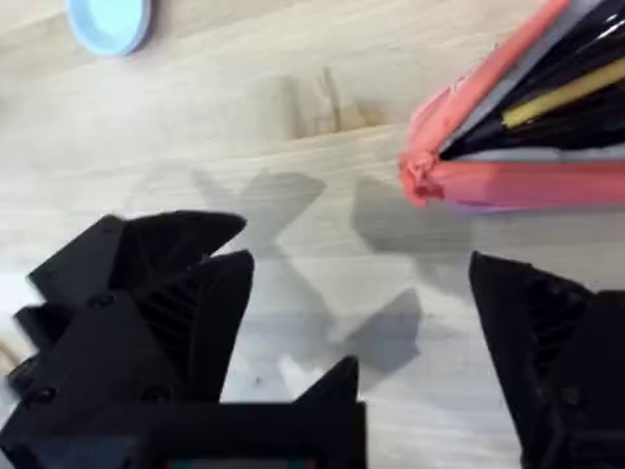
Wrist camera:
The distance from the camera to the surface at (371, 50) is 0.314 m.
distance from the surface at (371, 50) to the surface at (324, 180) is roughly 0.097 m
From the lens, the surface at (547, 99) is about 0.243 m away.
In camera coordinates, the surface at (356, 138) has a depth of 0.334 m.
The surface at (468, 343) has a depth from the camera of 0.331 m.
